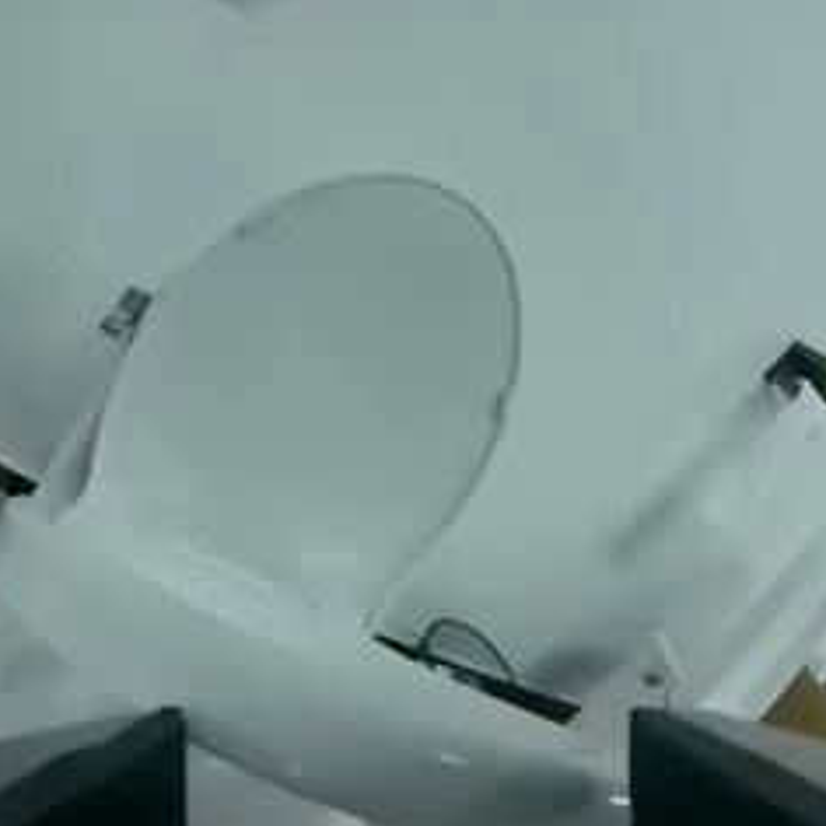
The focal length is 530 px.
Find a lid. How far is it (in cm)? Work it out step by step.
Pixel: (309, 404)
Endpoints: (147, 313), (495, 442)
Span in pixels = √((495 - 147)² + (442 - 313)²) = 371 px
True span ≈ 34.3 cm
Distance = focal length · true span / span in pixels = 530 · 34.3 / 371 = 49.0 cm
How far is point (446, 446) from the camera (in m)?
0.52
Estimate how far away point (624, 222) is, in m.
0.71
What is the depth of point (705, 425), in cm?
94.1
